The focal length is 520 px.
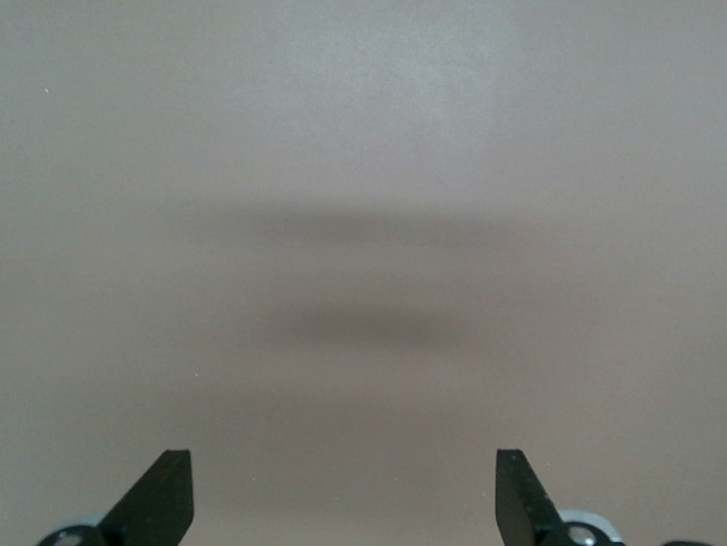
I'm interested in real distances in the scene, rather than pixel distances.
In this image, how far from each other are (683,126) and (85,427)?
24.76 inches

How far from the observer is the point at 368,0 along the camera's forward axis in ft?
1.356

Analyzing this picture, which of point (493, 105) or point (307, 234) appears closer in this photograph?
point (493, 105)

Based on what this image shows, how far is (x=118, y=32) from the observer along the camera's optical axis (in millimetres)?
429

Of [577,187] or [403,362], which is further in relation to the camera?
[403,362]

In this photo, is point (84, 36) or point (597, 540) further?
point (84, 36)

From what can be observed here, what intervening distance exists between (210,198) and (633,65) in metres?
0.378

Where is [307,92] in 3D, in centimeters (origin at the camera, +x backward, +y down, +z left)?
(-43.5, -15.3, 4.7)

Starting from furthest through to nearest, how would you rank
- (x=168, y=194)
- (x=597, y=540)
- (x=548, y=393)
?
(x=548, y=393), (x=168, y=194), (x=597, y=540)

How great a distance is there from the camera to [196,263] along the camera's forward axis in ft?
1.569

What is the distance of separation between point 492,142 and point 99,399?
450 millimetres

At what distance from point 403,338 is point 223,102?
0.865 feet

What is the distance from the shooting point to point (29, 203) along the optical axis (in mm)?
471

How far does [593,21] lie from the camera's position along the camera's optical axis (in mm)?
409

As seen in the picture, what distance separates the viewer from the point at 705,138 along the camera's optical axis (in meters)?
0.427

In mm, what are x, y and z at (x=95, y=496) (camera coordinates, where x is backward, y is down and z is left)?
(-549, 235, 282)

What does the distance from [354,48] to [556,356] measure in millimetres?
333

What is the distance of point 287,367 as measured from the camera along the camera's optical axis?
0.499 m

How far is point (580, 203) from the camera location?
0.447 m

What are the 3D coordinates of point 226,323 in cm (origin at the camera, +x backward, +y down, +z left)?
(-49.1, 4.8, 12.9)

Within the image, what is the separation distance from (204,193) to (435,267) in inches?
8.57

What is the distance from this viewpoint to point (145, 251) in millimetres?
478

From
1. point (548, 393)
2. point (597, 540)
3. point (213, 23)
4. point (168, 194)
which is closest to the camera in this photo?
point (597, 540)
